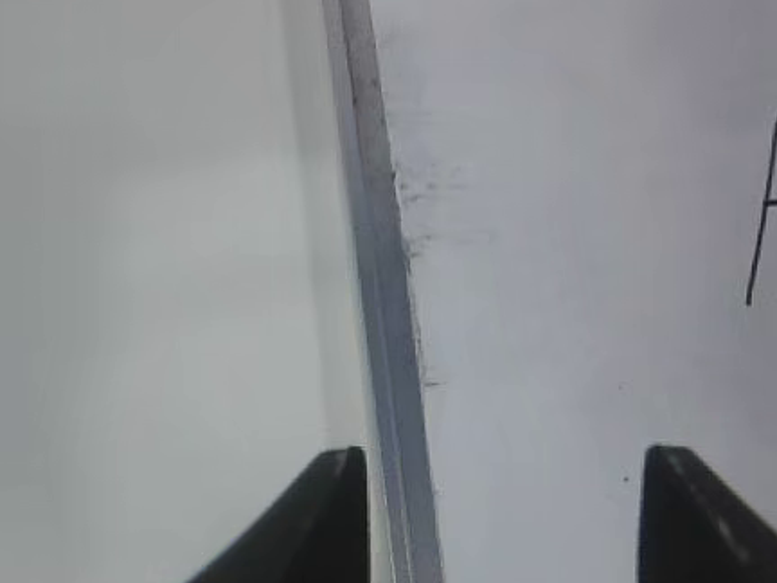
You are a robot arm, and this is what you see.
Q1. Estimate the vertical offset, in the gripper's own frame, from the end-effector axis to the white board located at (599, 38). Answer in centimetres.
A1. up by 3.8 centimetres

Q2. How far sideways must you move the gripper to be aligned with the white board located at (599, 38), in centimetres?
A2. right by 4.0 centimetres

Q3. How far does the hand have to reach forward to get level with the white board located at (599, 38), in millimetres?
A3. 266 millimetres

